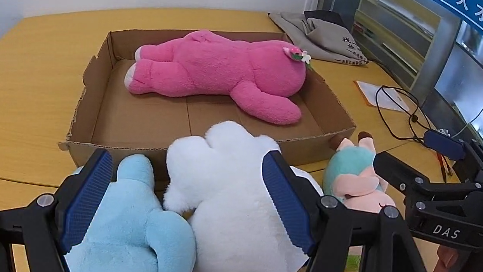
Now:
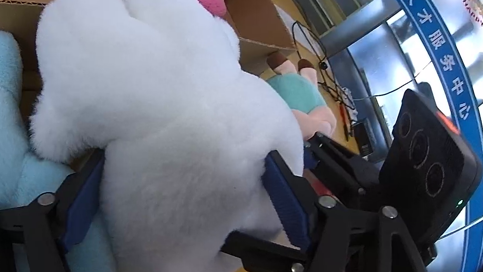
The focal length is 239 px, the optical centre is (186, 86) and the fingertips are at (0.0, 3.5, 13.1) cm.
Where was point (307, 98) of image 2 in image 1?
[359, 162]
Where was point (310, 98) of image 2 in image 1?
[362, 162]
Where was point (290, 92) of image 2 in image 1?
[344, 162]
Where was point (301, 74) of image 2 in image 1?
[359, 145]
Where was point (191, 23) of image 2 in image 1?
[237, 146]
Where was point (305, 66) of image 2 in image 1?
[362, 137]
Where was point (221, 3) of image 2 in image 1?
[295, 109]
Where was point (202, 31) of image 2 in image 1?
[243, 148]
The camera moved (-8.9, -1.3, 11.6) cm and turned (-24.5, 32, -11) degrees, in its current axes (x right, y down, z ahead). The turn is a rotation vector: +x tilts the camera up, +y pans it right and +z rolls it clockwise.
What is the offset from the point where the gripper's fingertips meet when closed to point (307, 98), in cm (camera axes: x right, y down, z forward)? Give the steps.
Match in image 1: (359, 162)
Lens distortion: too large to triangulate
Depth ≈ 23.7 cm
Right of the camera ≈ 13.3 cm
Down from the camera ≈ 1.3 cm
Offset = (right, down, depth) − fingertips = (13.3, 1.3, 23.7) − (0.0, 3.5, 13.1) = (13.3, -2.2, 10.6) cm
If I closed now, would that point be between the fingertips? no
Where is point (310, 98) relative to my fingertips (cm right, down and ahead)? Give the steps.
Match in image 1: (362, 162)
Lens distortion: too large to triangulate
Depth ≈ 23.7 cm
Right of the camera ≈ 13.7 cm
Down from the camera ≈ 1.3 cm
Offset = (right, down, depth) − fingertips = (13.7, 1.3, 23.7) − (0.0, 3.5, 13.1) = (13.7, -2.2, 10.6) cm
If I closed now, would that point be between the fingertips? no
